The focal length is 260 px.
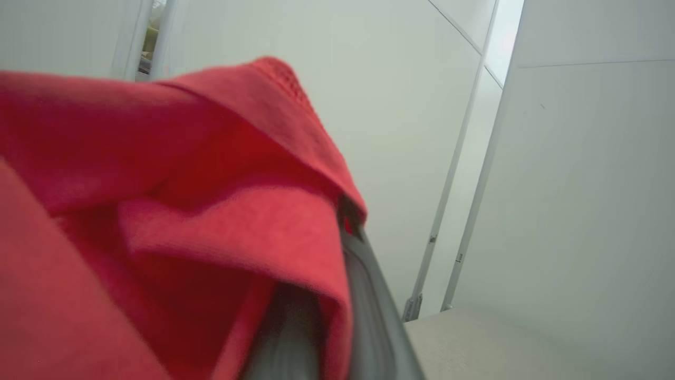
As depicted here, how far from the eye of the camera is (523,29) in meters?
0.840

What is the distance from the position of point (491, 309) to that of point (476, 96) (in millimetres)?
805

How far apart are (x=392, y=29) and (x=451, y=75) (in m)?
0.346

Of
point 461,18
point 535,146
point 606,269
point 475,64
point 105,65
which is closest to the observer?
point 105,65

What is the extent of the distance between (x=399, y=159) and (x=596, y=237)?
57.7cm

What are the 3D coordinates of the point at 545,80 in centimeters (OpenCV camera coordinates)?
(66.0, -33.8, 78.5)

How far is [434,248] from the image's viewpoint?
1114 millimetres

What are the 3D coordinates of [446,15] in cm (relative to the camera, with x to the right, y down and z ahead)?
(36.3, -56.2, 82.2)

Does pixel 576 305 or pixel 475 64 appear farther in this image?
pixel 475 64

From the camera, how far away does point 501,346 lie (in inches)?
22.39

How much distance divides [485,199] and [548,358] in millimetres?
471

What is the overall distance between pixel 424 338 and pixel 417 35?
81.6 cm

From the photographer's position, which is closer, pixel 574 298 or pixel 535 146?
pixel 574 298

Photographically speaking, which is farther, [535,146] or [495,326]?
[535,146]

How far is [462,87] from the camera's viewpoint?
986 mm

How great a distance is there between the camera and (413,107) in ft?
2.750

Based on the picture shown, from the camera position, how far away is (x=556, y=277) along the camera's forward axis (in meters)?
0.718

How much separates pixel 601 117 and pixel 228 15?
96.6 centimetres

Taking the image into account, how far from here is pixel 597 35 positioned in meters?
0.696

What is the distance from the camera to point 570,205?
2.324 feet

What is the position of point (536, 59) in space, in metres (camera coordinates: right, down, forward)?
(0.653, -0.417, 0.807)

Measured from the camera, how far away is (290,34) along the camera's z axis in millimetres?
549

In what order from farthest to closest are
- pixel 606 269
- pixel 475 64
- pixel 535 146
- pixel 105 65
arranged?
pixel 475 64
pixel 535 146
pixel 606 269
pixel 105 65
